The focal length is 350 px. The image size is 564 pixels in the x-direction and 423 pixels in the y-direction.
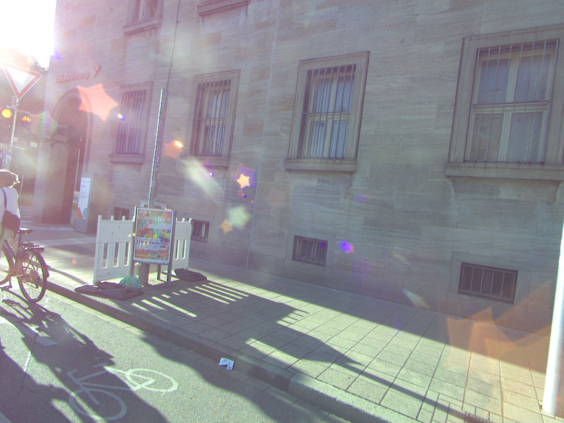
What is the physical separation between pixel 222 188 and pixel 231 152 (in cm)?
90

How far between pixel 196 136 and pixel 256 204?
107 inches

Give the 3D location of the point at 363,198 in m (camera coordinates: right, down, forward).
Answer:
(1.65, -0.25, 7.03)

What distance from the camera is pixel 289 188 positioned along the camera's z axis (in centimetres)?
792

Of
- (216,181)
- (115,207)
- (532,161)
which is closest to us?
(532,161)

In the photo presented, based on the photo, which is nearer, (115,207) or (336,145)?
(336,145)

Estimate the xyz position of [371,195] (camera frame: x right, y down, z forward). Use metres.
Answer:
(1.78, -0.30, 6.97)

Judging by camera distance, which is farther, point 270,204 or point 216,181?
point 216,181

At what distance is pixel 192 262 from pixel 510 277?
6.57 m

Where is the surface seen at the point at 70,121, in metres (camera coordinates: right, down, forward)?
(-8.48, -3.48, 13.97)

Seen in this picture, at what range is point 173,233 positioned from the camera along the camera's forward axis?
5783 millimetres

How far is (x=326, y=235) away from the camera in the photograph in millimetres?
7370

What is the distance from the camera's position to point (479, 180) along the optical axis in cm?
596

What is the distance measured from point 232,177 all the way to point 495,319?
20.4 feet

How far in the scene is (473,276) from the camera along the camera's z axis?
604 cm

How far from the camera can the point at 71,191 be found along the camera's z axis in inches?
572

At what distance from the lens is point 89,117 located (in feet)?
40.1

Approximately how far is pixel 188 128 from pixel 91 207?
4460mm

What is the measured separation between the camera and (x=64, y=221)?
47.4ft

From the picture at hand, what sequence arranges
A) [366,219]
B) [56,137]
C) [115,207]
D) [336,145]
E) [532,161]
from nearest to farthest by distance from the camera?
[532,161] < [366,219] < [336,145] < [115,207] < [56,137]

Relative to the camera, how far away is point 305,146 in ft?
25.9

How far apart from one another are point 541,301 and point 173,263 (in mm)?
5986

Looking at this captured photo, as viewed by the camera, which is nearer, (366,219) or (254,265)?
(366,219)
